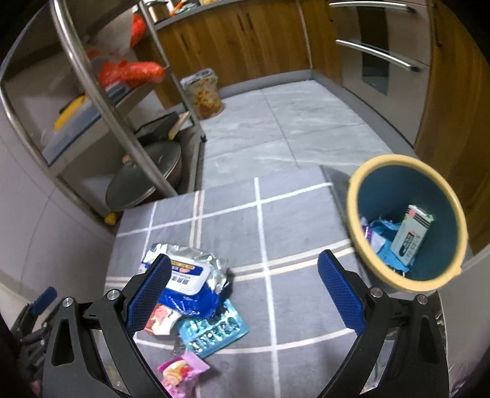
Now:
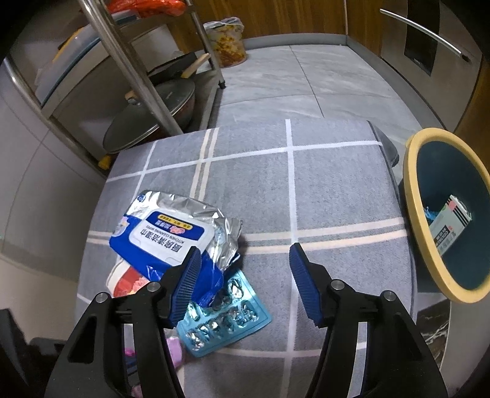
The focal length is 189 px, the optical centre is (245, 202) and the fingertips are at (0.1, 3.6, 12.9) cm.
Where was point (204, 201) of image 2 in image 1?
[200, 249]
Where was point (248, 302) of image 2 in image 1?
[232, 318]
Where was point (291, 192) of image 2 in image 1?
[260, 235]
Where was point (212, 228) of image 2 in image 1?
[208, 267]
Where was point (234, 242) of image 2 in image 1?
[224, 274]
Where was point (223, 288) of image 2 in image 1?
[219, 305]
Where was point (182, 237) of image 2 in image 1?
[188, 274]
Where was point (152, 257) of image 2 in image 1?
[169, 290]
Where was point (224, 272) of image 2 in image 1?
[219, 294]
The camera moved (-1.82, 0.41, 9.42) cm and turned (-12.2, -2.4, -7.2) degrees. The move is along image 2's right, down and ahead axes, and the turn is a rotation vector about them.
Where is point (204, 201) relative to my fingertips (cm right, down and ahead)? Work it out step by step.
Match in image 1: (200, 249)
Lens distortion: small
Without the rotation = (200, 249) rotated by (12.2, 2.4, 7.2) degrees = (207, 202)
Disparity in x = 207 − 204 = 3 px, too small to triangulate
Depth by eye ≈ 24.1 cm
Right of the camera = (x − centre x) × depth / focal length = (204 − 245) × 24.1 / 189 = -5.2 cm
Down from the camera = (y − centre y) × depth / focal length = (201 − 202) × 24.1 / 189 = -0.1 cm
Offset = (right, down, depth) − fingertips = (-5.2, -0.1, 24.1) − (0.1, 3.6, 12.9) = (-5.3, -3.7, 11.2) cm
Between the fingers? no
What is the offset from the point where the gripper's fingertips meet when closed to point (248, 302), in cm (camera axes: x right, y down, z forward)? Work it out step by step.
Match in image 1: (232, 318)
Lens distortion: too large to triangulate
Depth by eye ≈ 16.6 cm
Right of the camera ≈ 0.3 cm
Down from the camera ≈ 9.8 cm
Offset = (right, down, depth) − fingertips = (0.3, 9.8, 16.6) − (0.1, 3.6, 12.9) = (0.2, 6.2, 3.7) cm
Between the fingers? no
